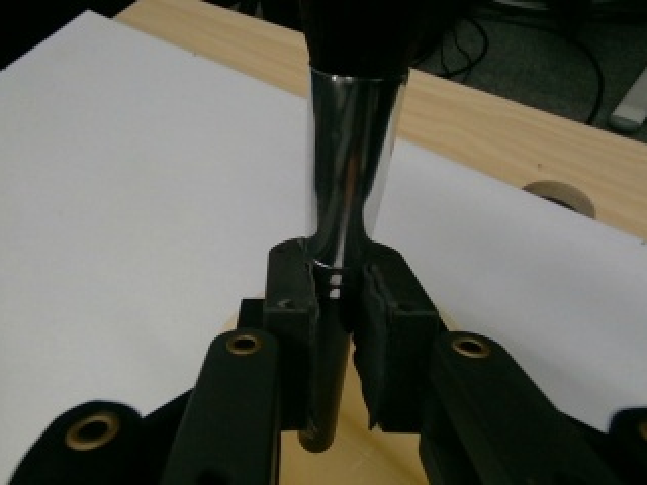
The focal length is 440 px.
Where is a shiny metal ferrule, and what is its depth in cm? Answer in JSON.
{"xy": [354, 112], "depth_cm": 6.8}
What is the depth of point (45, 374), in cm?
27.9
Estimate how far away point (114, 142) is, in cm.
39.1
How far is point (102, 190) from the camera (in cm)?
36.0
